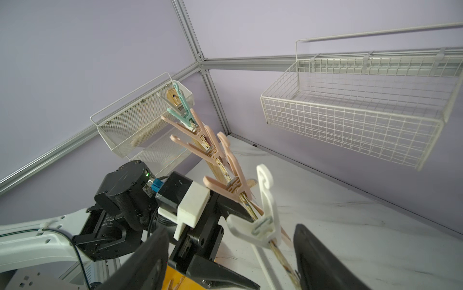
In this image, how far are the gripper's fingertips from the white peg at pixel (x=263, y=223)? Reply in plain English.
3.4 cm, roughly.
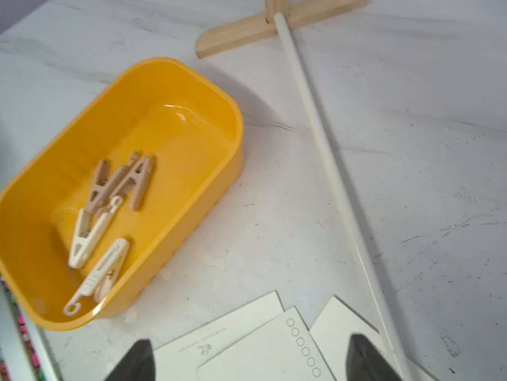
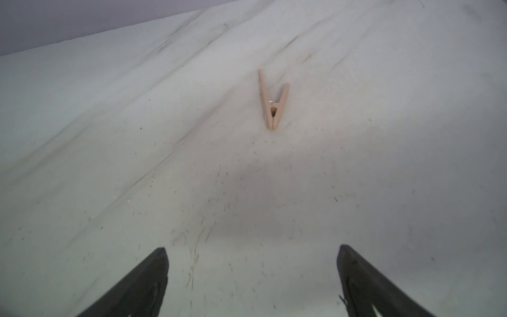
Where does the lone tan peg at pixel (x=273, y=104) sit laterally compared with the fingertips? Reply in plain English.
2.4 cm right, roughly.
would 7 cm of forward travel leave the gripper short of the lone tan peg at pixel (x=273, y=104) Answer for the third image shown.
yes
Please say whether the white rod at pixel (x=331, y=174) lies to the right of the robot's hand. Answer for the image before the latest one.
yes
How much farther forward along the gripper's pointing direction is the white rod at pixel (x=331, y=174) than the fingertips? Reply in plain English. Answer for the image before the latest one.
Approximately 23.1 cm.
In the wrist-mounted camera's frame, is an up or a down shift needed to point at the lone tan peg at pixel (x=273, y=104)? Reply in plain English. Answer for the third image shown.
Shift up, then it points at the lone tan peg at pixel (x=273, y=104).
